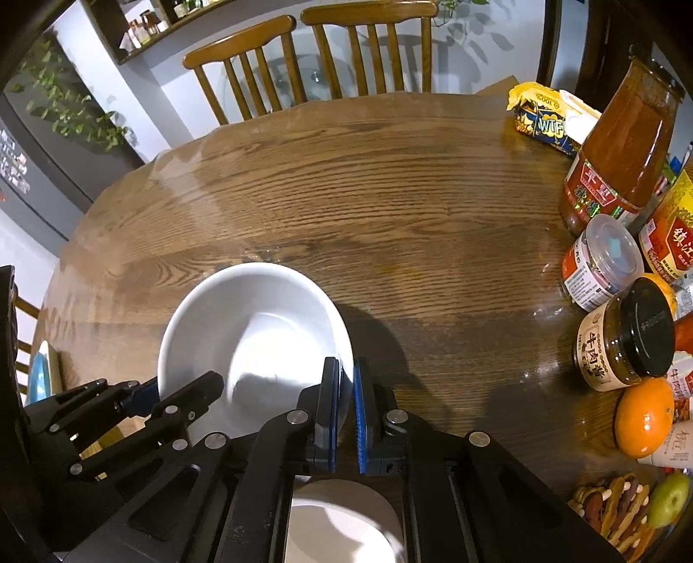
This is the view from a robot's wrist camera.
which one is more distant the surface at (371, 108) or the surface at (372, 354)

The surface at (371, 108).

What's nearer the camera in this picture, the surface at (299, 446) or the surface at (176, 483)?

The surface at (176, 483).

Depth reading at the surface at (309, 411) in cm?

Roughly 8.3 cm.

